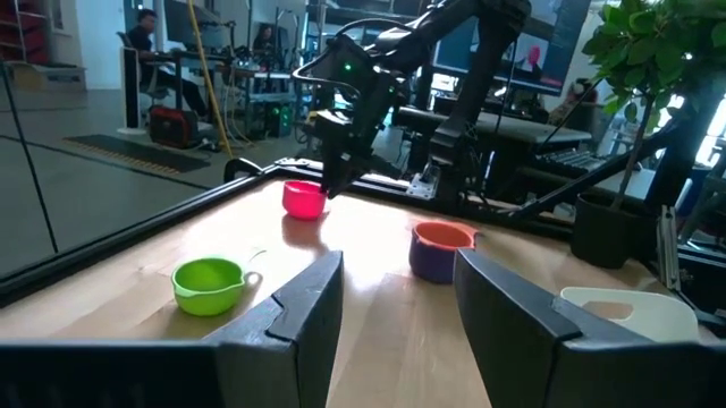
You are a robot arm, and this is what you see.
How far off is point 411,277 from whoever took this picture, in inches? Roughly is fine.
19
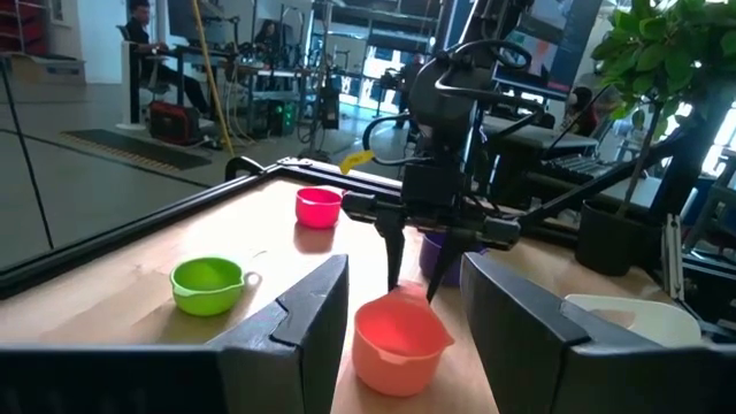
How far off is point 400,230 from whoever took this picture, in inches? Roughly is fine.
15
